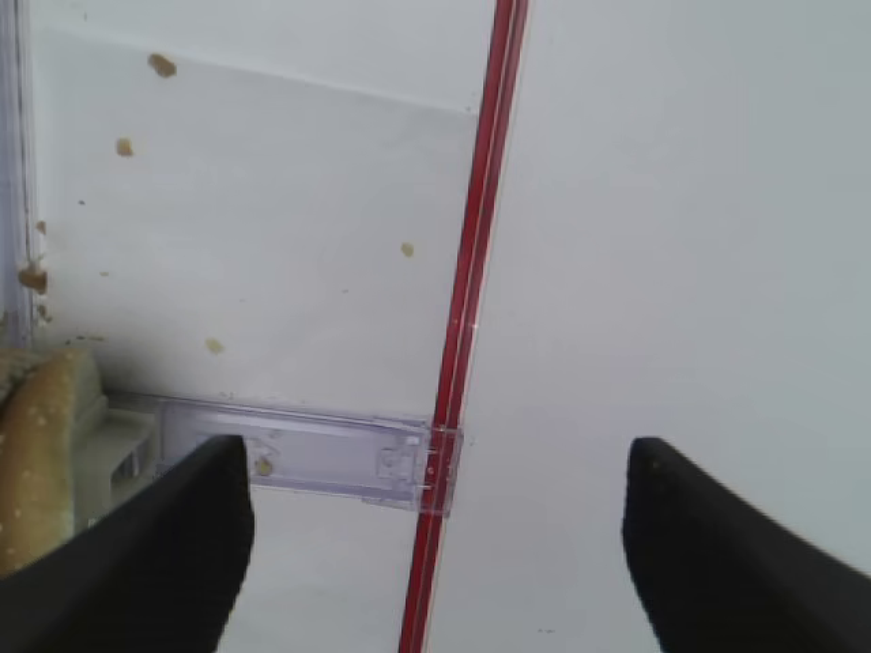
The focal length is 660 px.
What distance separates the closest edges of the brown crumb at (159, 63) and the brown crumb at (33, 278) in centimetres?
8
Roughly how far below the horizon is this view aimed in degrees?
70
